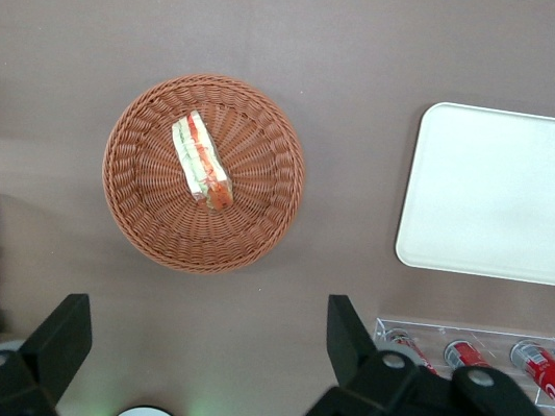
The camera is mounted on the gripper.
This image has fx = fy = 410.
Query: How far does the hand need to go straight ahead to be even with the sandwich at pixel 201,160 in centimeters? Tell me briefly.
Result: 37.8 cm along the approach axis.
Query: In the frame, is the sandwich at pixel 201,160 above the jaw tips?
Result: Yes.
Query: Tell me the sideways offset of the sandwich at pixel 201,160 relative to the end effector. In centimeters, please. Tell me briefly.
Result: Roughly 4.0 cm left for the sandwich at pixel 201,160.
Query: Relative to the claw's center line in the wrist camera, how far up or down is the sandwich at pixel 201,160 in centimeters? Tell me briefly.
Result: Target offset 0.5 cm up.
